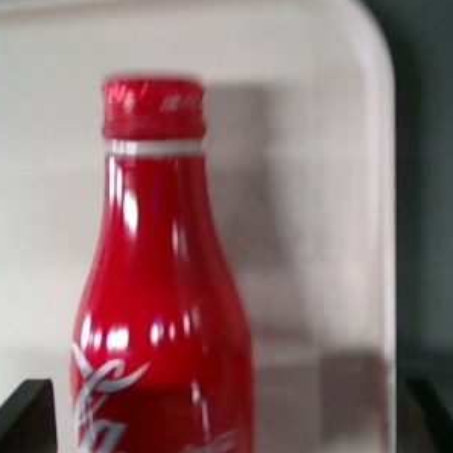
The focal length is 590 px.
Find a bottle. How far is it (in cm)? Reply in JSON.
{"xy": [161, 339], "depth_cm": 15.3}
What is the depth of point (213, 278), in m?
0.166
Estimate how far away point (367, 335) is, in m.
0.187
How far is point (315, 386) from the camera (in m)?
0.193
